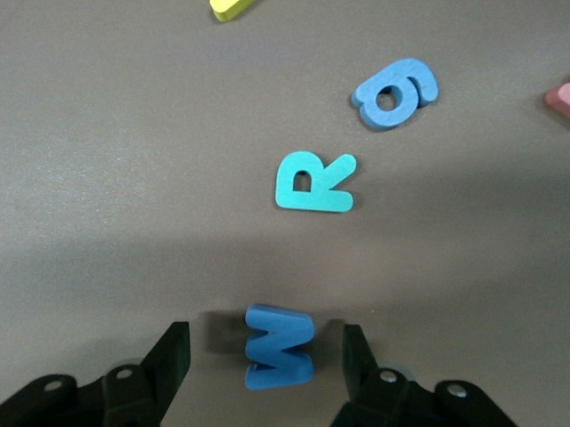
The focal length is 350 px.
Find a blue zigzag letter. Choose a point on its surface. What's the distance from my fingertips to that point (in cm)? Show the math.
Where the fingertips would meet: at (266, 347), depth ≈ 16.4 cm
Blue zigzag letter: at (281, 365), depth ≈ 15.3 cm
Ahead = object depth − fingertip depth = 15.3 − 16.4 = -1.1 cm
Right of the fingertips ≈ 0.8 cm
Down from the fingertips ≈ 0.4 cm
Distance = √(ahead² + right² + down²) = √((-1.1)² + 0.8² + 0.4²) = 1.4 cm
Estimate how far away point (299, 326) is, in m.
0.152
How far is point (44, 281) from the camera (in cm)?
16.0
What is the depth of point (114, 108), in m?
0.154
